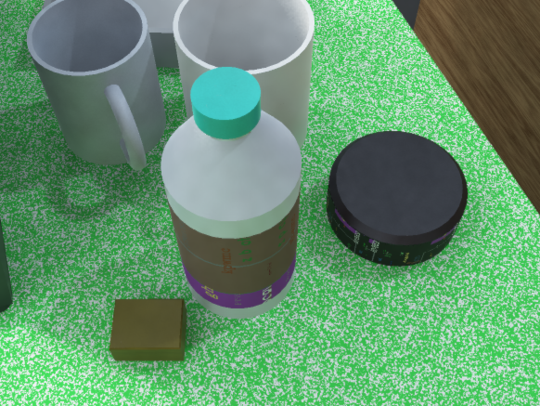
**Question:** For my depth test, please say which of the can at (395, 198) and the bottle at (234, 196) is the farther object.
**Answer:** The can

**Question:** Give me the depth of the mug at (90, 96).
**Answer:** 0.413 m

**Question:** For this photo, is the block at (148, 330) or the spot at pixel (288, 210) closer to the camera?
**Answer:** The spot at pixel (288, 210)

